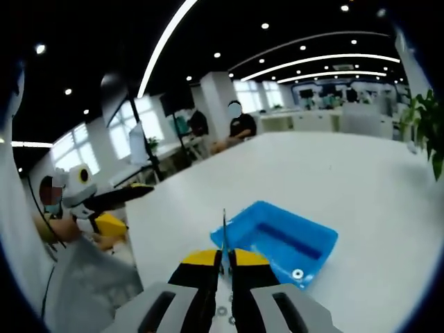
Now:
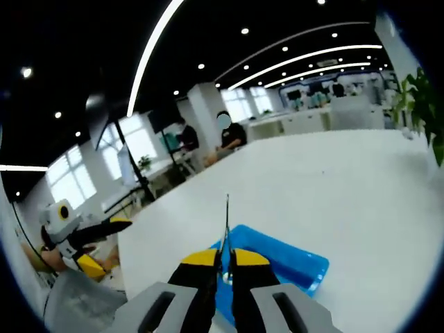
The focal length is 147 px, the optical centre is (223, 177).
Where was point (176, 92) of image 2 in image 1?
[189, 78]
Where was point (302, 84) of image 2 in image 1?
[315, 84]
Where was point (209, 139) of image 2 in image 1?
[218, 126]
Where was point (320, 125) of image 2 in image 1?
[329, 127]
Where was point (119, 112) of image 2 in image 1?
[130, 92]
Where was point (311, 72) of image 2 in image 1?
[326, 74]
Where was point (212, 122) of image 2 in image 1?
[223, 110]
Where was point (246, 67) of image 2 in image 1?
[261, 61]
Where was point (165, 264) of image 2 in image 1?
[179, 237]
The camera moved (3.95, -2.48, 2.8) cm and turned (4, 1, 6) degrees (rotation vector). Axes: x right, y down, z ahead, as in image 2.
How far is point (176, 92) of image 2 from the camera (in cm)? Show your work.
In image 1: (189, 78)
Lens distortion: too large to triangulate
Depth by eye ≈ 357.1 cm
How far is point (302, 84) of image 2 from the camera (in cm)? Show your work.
In image 1: (315, 84)
Lens distortion: too large to triangulate
Depth by eye ≈ 394.0 cm
